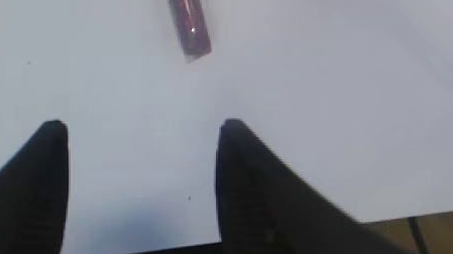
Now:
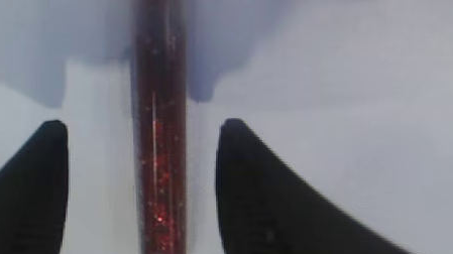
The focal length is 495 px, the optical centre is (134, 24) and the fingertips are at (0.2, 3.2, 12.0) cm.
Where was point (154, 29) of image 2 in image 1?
out of view
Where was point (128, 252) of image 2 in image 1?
[172, 45]
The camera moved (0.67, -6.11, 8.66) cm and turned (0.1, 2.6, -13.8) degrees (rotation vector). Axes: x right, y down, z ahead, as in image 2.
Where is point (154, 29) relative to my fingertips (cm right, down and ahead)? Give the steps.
Same point in image 1: out of view, so can't triangulate
Depth ≈ 12.9 cm
Right of the camera = (x - centre x) · depth / focal length = (154 - 134) · 12.9 / 495 = 0.5 cm
Down from the camera = (y - centre y) · depth / focal length = (29 - 24) · 12.9 / 495 = 0.1 cm
From the fingertips = (right, down, depth) - fingertips = (0.5, 0.1, 12.9) - (0.2, 3.2, 12.0) = (0.3, -3.1, 0.9) cm
Between the fingers? no
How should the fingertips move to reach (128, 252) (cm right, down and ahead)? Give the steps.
Same point in image 1: (172, 45)
Lens distortion: small
Corrected for the turn = (172, 45) rotated by (-0.1, -2.6, 13.8) degrees = (143, 52)
Disparity in y = 52 - 252 = -200 px
Pixels from centre = 52 - 24 = 28 px
Depth = (focal length · move down - pixels from centre · move ahead) / disparity = (495 · (-6.11) - 28 · 8.66) / (-200) = (-3024.45 - 242.48) / (-200) = -3266.93 / (-200) = 16.3 cm
Right of the camera = (x - centre x) · depth / focal length = (128 - 134) · 16.3 / 495 = -0.2 cm
Down from the camera = (y - centre y) · depth / focal length = (252 - 24) · 16.3 / 495 = 7.5 cm
From the fingertips = (right, down, depth) - fingertips = (-0.2, 7.5, 16.3) - (0.2, 3.2, 12.0) = (-0.4, 4.3, 4.3) cm
Between the fingers? no
